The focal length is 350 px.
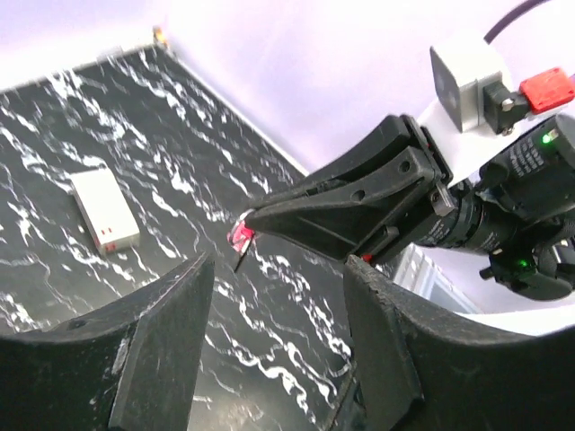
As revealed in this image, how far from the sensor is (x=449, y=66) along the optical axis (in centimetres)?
18.8

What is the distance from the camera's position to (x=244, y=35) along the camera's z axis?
0.707 metres

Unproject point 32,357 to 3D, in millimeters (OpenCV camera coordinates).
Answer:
(-32, 18, 45)

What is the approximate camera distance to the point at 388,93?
62.6 centimetres

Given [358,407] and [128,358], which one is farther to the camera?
[358,407]

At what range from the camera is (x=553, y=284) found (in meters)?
0.274

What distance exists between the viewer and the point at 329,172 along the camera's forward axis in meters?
0.245

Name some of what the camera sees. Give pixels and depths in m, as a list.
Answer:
- small white rectangular box (105, 208): 0.480 m
- short pink strap (241, 236): 0.262 m

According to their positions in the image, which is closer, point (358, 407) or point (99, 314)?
point (99, 314)

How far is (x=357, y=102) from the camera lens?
66.4cm

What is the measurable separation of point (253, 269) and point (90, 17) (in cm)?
53.6

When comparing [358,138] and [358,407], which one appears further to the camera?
[358,138]

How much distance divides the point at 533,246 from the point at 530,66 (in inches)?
14.76

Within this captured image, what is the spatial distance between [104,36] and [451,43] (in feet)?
2.296

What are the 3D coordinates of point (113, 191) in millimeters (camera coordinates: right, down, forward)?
(-238, -37, 498)

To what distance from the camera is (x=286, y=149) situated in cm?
78.6

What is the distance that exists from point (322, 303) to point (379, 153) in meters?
0.424

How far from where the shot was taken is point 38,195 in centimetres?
48.1
